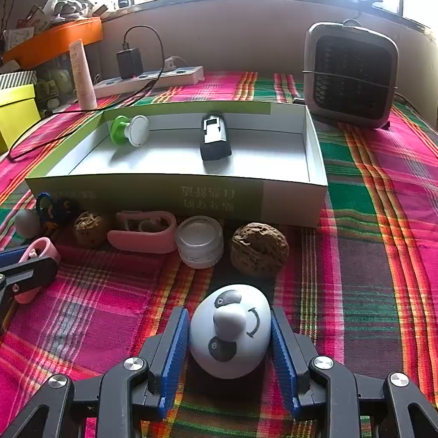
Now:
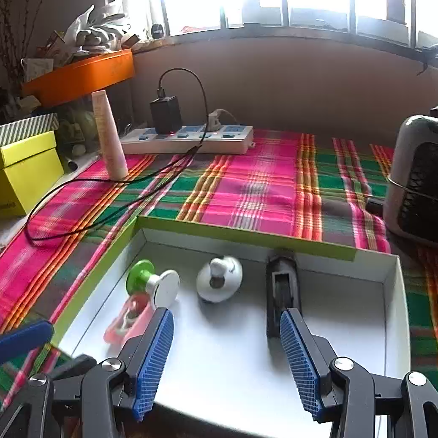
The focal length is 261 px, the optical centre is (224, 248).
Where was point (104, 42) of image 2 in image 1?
[78, 10]
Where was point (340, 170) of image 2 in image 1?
[275, 88]
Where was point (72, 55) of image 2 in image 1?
[50, 23]
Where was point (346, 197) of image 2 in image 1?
[277, 99]
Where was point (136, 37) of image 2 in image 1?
[105, 7]
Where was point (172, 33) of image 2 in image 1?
[136, 2]
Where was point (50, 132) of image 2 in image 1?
[30, 85]
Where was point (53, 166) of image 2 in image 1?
[31, 113]
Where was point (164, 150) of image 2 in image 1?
[127, 90]
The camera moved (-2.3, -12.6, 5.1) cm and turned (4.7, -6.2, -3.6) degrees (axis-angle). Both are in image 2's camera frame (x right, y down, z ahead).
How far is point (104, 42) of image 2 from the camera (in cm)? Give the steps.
Same point in image 1: (78, 10)
Lens distortion: too large to triangulate
Estimated depth ≈ 35.8 cm
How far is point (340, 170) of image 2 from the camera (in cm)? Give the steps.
Same point in image 1: (275, 88)
Lens distortion: too large to triangulate
Estimated depth ≈ 34.5 cm
